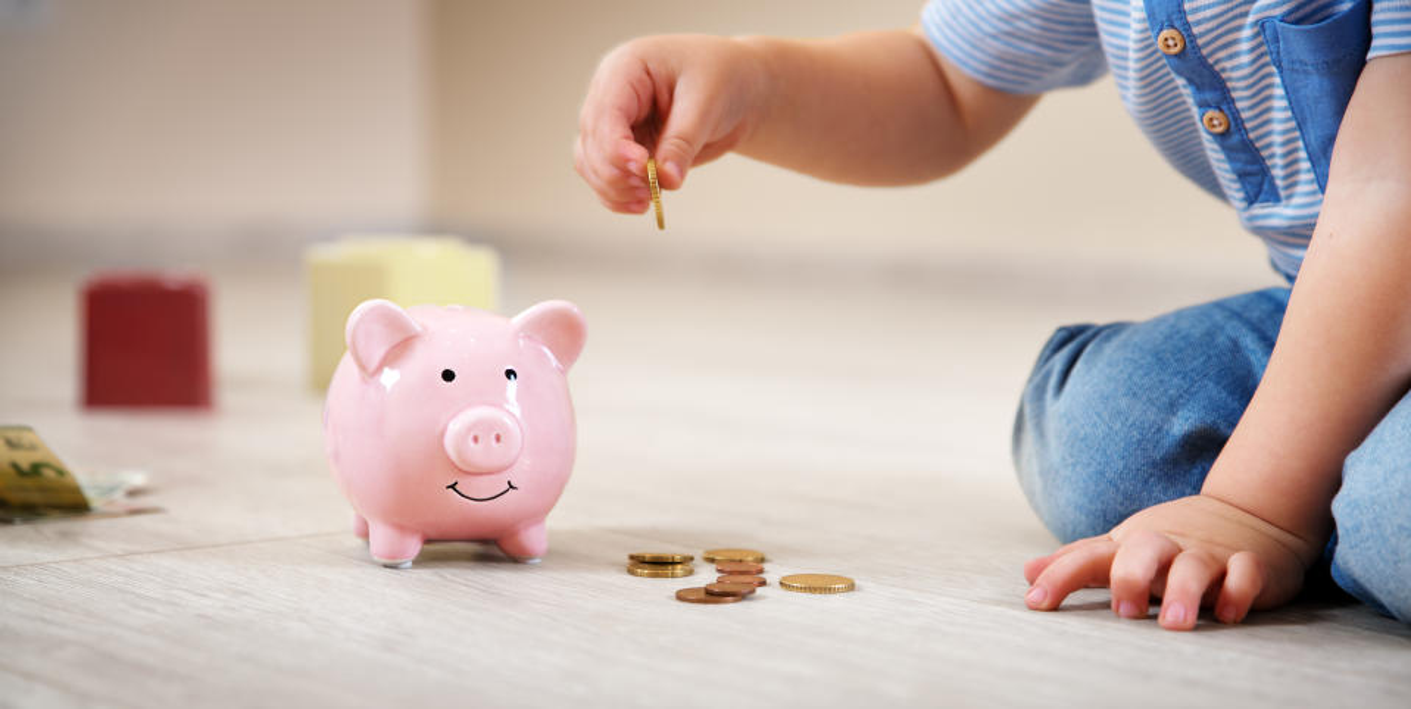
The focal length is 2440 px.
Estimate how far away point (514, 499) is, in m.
0.750
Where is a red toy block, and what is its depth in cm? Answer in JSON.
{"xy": [146, 340], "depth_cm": 116.1}
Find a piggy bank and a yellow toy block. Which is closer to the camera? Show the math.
Piggy bank: pixel (453, 424), depth ≈ 73.6 cm
Yellow toy block: pixel (392, 283), depth ≈ 120.1 cm
Depths: 73.6 < 120.1
Closer to the camera: piggy bank
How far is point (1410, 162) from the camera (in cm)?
70.9
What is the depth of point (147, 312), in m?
1.150
